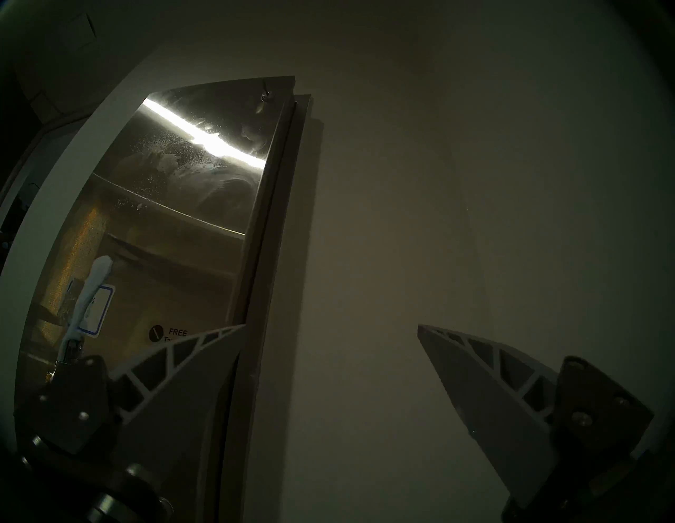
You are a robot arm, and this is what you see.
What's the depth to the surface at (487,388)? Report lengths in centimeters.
6.6 centimeters.

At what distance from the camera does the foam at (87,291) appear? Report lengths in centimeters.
24.4 centimeters.

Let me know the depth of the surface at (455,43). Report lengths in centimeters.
58.0 centimeters.

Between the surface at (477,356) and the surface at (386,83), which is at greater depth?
The surface at (386,83).

